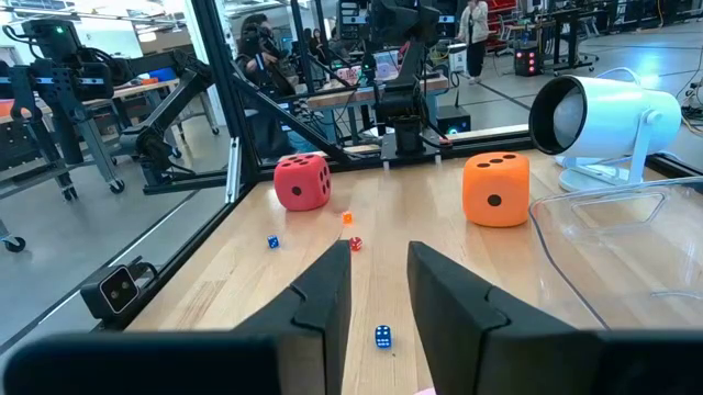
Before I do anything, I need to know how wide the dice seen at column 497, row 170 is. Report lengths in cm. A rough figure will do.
8 centimetres
